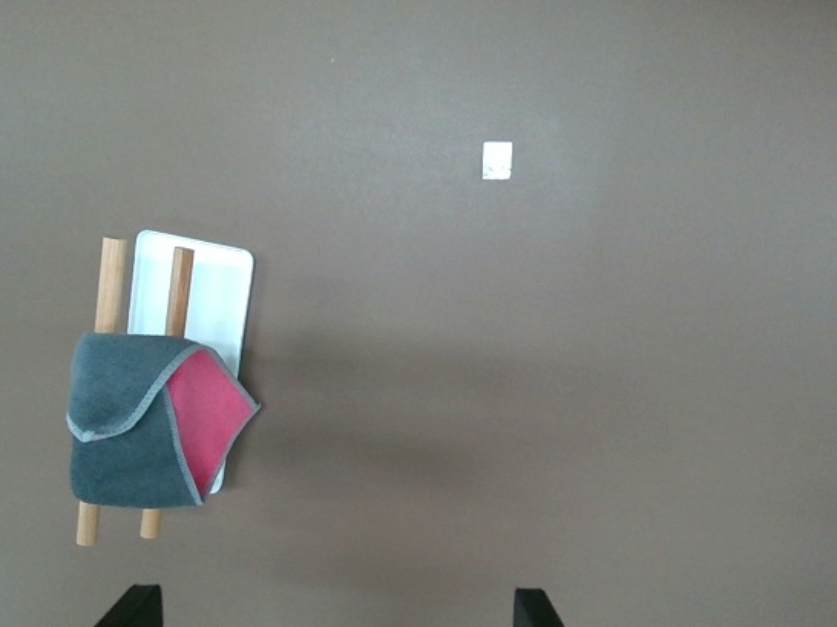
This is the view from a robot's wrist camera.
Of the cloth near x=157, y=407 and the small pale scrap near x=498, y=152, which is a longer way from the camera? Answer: the small pale scrap
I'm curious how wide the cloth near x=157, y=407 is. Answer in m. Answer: about 0.152 m
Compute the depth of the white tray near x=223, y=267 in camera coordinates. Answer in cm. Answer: about 53.5 cm
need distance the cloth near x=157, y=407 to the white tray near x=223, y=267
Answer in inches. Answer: about 6.1 in
